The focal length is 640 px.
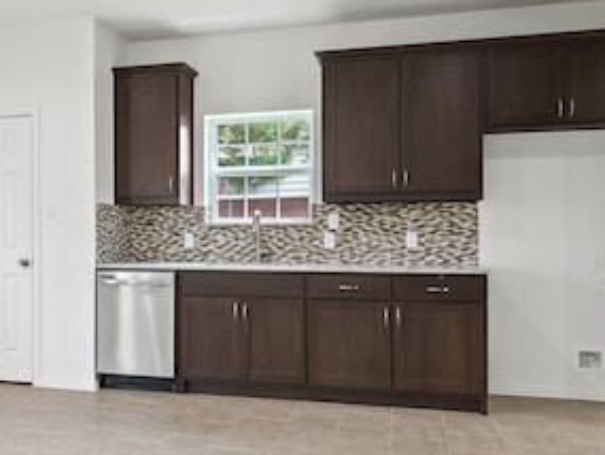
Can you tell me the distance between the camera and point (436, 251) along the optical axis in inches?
197

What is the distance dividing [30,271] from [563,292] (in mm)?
3990

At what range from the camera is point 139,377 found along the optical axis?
4.72 m

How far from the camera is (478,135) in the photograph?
468 cm

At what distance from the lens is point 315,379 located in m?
4.50

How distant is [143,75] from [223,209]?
1248mm

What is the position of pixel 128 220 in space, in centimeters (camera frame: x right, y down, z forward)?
(-151, -6, 537)

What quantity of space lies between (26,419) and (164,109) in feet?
8.33

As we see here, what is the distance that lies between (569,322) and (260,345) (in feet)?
7.30

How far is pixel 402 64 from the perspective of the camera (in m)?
4.75

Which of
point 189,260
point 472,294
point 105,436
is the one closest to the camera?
point 105,436

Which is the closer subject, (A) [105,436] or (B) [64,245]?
(A) [105,436]

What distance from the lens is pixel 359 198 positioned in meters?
4.79

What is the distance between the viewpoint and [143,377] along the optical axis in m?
4.71

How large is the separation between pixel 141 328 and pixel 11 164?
1.68 metres

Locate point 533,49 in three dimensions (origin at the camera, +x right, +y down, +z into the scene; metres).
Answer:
(1.53, -1.19, 4.66)

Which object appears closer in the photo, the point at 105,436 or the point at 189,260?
the point at 105,436

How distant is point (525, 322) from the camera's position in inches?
193

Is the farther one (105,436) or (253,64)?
(253,64)

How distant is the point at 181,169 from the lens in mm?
5051

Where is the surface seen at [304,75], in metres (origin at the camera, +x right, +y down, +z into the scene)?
(-0.01, -1.20, 5.20)

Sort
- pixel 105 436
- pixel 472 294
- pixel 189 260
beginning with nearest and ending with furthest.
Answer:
pixel 105 436
pixel 472 294
pixel 189 260

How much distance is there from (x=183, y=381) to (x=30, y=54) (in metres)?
2.80
